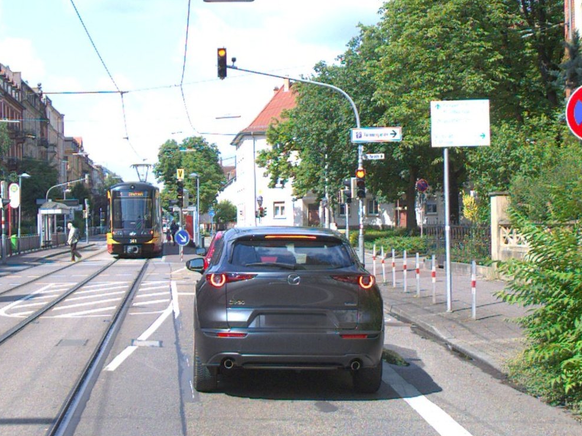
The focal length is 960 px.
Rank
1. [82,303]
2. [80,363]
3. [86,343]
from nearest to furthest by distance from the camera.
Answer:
[80,363] < [86,343] < [82,303]

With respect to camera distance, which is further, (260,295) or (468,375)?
(468,375)

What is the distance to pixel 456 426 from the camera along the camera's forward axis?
7.71 meters

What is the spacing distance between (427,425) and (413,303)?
10.8 m

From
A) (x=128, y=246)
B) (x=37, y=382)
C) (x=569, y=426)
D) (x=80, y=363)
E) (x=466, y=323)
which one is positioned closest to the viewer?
(x=569, y=426)

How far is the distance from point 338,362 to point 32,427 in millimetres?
2687

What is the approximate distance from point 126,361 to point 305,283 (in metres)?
3.23

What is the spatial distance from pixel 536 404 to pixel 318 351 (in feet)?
6.82

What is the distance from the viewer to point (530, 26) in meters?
36.2

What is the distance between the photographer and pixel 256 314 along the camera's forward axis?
8570 millimetres

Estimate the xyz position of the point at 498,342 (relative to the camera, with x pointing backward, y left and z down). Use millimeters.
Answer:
(-13267, -2845, 1633)

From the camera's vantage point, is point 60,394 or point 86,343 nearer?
point 60,394

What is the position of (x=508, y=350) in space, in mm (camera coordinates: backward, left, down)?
(-12407, -2788, 1625)

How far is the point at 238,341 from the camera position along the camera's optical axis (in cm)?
837

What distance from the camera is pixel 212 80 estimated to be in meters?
31.6

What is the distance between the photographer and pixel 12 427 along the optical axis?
23.6 feet

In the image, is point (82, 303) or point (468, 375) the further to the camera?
point (82, 303)

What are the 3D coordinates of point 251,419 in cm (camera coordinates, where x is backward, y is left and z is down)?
(-783, 32, 158)

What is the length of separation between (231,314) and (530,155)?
16138 millimetres

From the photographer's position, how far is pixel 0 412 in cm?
783

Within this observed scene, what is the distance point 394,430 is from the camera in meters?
7.52

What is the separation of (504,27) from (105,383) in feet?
97.3

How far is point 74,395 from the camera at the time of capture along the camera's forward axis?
8.62 meters
